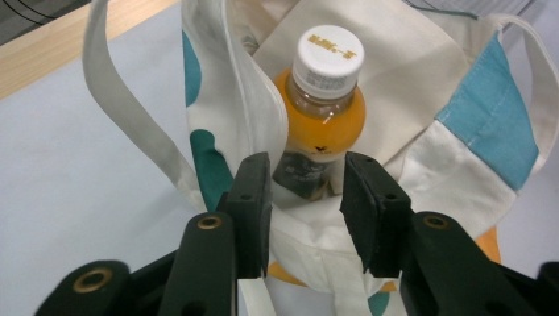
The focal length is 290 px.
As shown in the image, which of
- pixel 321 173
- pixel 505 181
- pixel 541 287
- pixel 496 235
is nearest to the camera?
pixel 541 287

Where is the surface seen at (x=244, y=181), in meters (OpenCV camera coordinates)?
(-0.010, 0.007, 0.086)

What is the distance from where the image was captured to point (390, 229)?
0.08 meters

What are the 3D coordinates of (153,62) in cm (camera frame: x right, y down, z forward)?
(-14.1, -10.7, 32.1)

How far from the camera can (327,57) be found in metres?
0.12

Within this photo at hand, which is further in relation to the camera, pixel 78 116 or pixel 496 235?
pixel 78 116

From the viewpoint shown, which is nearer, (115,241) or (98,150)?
(115,241)

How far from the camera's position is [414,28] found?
19.8 cm

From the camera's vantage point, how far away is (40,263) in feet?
0.76

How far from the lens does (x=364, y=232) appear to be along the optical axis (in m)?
0.09

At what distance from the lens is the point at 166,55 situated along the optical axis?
32.6cm

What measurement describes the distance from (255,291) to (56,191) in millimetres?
201

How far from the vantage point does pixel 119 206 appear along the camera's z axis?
0.26 metres

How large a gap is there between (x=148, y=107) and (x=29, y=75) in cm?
15.9

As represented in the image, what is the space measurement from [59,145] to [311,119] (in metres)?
0.26

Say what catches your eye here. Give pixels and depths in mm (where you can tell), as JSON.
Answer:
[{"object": "long bag strap", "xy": [124, 124]}, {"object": "bottle", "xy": [326, 99], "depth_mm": 133}]

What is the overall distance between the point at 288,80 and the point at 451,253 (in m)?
0.11

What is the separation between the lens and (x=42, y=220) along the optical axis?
24.6 centimetres
